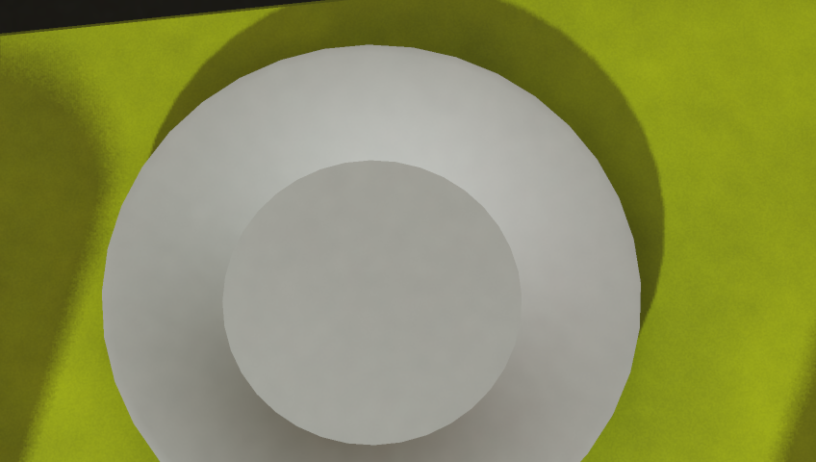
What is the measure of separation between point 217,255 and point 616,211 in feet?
0.43

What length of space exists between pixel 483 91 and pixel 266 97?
73 millimetres

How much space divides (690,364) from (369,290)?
107mm

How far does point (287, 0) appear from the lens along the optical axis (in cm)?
111.4

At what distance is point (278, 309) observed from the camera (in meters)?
0.58

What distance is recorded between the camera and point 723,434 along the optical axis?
573mm

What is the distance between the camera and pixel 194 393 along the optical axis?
0.57 m

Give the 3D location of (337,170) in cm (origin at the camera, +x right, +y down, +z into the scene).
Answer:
(-2.4, -2.0, 60.0)

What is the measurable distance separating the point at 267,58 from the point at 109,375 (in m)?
0.12

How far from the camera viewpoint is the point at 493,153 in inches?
23.43

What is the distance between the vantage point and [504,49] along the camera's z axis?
62.0cm

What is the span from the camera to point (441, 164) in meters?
0.60

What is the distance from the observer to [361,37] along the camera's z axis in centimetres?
62.1

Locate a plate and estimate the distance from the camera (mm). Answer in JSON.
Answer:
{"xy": [371, 271], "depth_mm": 587}

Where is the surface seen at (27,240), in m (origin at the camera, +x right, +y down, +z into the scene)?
(-0.127, 0.003, 0.595)
